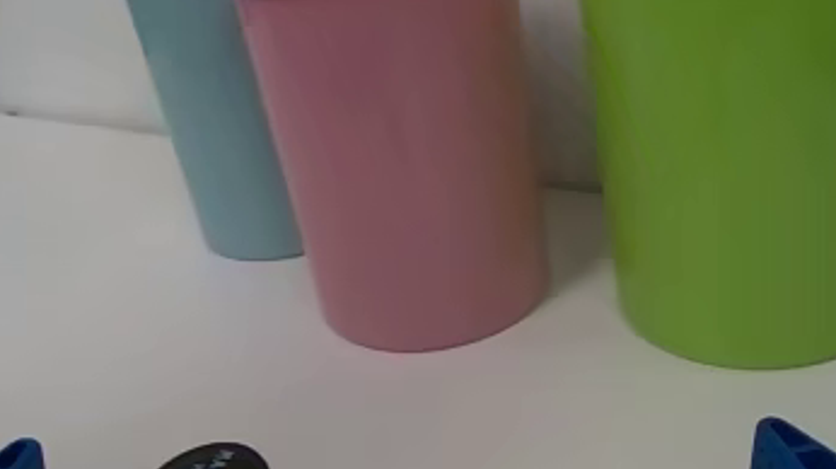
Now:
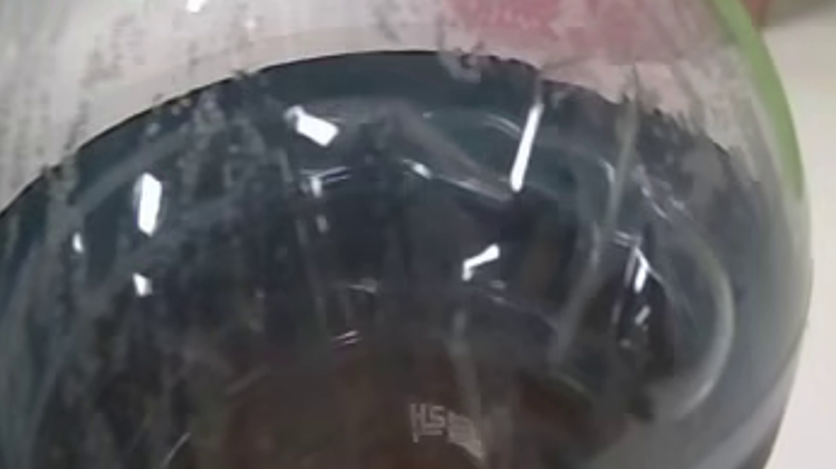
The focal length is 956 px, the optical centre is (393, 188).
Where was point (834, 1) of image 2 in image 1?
[599, 261]
